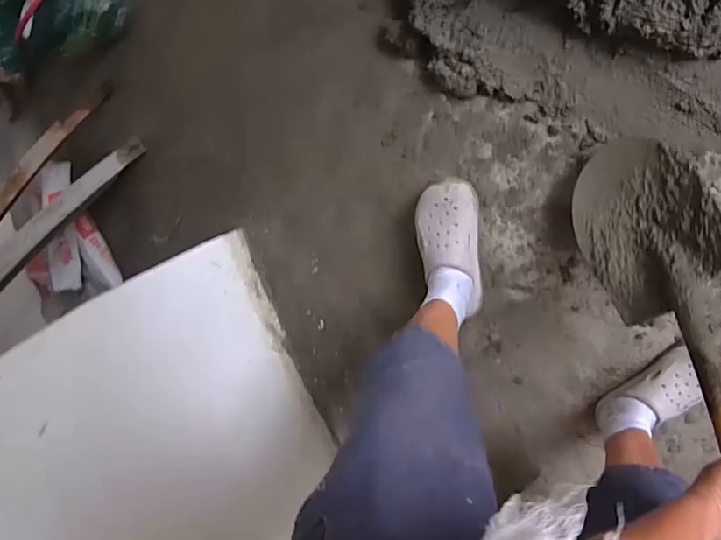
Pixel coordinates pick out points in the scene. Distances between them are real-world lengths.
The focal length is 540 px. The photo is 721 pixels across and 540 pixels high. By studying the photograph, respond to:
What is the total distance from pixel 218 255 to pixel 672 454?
1019 mm

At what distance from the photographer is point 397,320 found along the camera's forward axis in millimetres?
1135

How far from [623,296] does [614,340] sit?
20.9cm

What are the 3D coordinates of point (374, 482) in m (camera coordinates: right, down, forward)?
(0.009, 0.200, 0.486)

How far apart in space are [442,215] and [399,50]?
309 millimetres

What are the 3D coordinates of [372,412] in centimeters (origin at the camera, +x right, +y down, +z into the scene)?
(1.1, 14.6, 54.5)

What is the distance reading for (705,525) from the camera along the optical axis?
365 millimetres

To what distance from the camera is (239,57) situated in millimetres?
1113

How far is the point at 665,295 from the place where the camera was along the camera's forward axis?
0.630 m

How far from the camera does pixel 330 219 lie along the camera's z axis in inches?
44.89

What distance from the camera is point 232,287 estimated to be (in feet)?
3.781

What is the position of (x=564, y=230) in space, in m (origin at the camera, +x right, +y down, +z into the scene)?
(0.341, -0.073, 0.868)

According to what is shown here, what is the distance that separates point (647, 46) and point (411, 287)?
63.6 centimetres

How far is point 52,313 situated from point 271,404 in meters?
1.262

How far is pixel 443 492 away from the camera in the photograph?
0.498 metres

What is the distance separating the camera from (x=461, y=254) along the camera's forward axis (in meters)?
0.905

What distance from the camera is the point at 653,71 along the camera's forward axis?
28.07 inches
